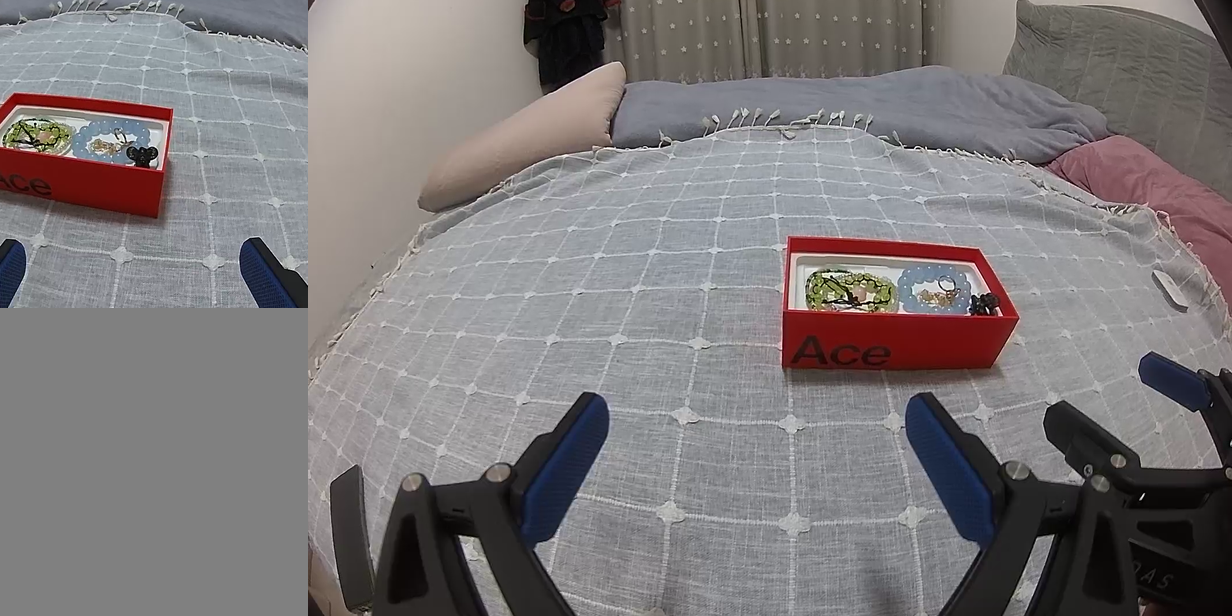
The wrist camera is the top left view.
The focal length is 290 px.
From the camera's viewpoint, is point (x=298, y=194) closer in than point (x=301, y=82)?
Yes
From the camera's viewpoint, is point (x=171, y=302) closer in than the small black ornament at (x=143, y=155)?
Yes
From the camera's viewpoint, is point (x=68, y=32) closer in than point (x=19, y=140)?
No
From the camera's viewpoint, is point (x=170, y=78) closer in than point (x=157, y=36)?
Yes
